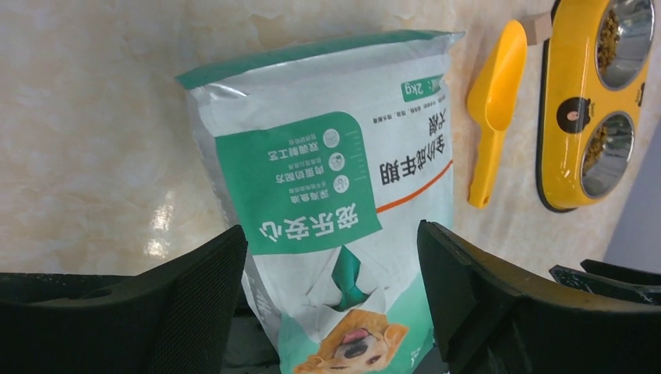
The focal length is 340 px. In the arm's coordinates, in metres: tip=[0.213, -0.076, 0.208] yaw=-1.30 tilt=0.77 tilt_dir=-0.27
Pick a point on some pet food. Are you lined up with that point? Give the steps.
Pet food: pixel (319, 116)
Going straight down, the gripper lands at: (277, 189)
Error right in the image ≈ 0.027 m
Error up in the image ≈ 0.048 m
Image right, in the arm's axes = (cos(yaw), sin(yaw)) = (cos(-1.30), sin(-1.30)) = (0.267, -0.964)
Image up, in the arm's axes = (-sin(yaw), cos(yaw)) = (0.964, 0.267)
Move = error right · image right + error up · image up = 0.027 · (0.267, -0.964) + 0.048 · (0.964, 0.267) = (0.053, -0.013) m
New position = tip + move = (0.213, -0.076) + (0.053, -0.013) = (0.266, -0.089) m
Distance to move = √(0.053² + (-0.013)²) = 0.055 m
Lined up (within 0.02 m)? 0.055 ≥ 0.02, so no
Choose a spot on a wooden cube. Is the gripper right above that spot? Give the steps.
Wooden cube: pixel (535, 23)
Going straight down, the gripper lands at: (277, 189)
Error right in the image ≈ 0.349 m
Error up in the image ≈ 0.154 m
Image right, in the arm's axes = (cos(yaw), sin(yaw)) = (cos(-1.30), sin(-1.30)) = (0.267, -0.964)
Image up, in the arm's axes = (-sin(yaw), cos(yaw)) = (0.964, 0.267)
Move = error right · image right + error up · image up = 0.349 · (0.267, -0.964) + 0.154 · (0.964, 0.267) = (0.242, -0.295) m
New position = tip + move = (0.213, -0.076) + (0.242, -0.295) = (0.455, -0.371) m
Distance to move = √(0.242² + (-0.295)²) = 0.382 m
Lined up (within 0.02 m)? 0.382 ≥ 0.02, so no
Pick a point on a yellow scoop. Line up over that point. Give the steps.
Yellow scoop: pixel (492, 95)
Going straight down, the gripper lands at: (277, 189)
Error right in the image ≈ 0.275 m
Error up in the image ≈ 0.069 m
Image right, in the arm's axes = (cos(yaw), sin(yaw)) = (cos(-1.30), sin(-1.30)) = (0.267, -0.964)
Image up, in the arm's axes = (-sin(yaw), cos(yaw)) = (0.964, 0.267)
Move = error right · image right + error up · image up = 0.275 · (0.267, -0.964) + 0.069 · (0.964, 0.267) = (0.140, -0.247) m
New position = tip + move = (0.213, -0.076) + (0.140, -0.247) = (0.353, -0.323) m
Distance to move = √(0.140² + (-0.247)²) = 0.284 m
Lined up already (within 0.02 m)? 0.284 ≥ 0.02, so no
